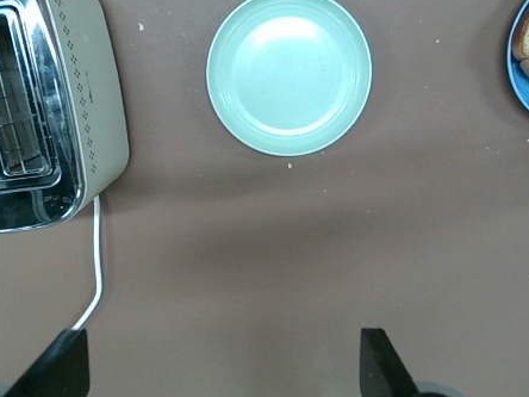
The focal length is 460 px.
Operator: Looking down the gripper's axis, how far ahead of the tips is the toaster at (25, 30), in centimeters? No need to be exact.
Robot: 24
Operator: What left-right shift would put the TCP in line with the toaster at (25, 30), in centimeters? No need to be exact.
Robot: 19 to the left
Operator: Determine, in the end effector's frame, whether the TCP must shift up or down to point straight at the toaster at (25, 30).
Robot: up
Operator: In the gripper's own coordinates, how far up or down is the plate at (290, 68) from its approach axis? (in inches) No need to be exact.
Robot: 6 up
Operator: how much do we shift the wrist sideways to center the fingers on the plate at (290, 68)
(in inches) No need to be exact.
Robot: 2 to the right
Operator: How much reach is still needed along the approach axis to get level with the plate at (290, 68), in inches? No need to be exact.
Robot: 17
